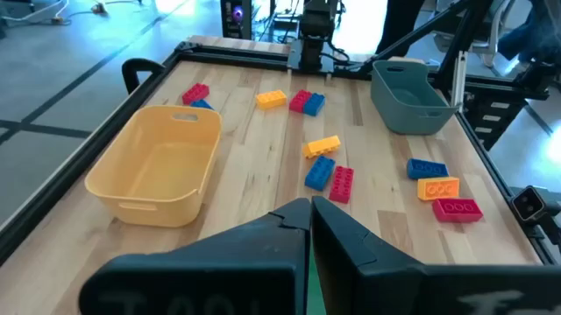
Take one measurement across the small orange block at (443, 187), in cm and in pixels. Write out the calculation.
Real size: about 6.9 cm
Opposite edges: (418, 189), (458, 187)
Apparent size = sqrt((458 - 418)^2 + (189 - 187)^2) = 40 px
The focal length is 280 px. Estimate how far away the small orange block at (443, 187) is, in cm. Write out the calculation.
Depth = focal length * real size / apparent size = 280 * 6.9 / 40 = 48.3 cm
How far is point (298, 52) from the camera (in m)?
0.80
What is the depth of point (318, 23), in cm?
68.6
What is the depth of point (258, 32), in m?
2.55
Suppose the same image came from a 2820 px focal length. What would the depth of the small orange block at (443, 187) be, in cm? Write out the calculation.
Depth = focal length * real size / apparent size = 2820 * 6.9 / 40 = 486.4 cm
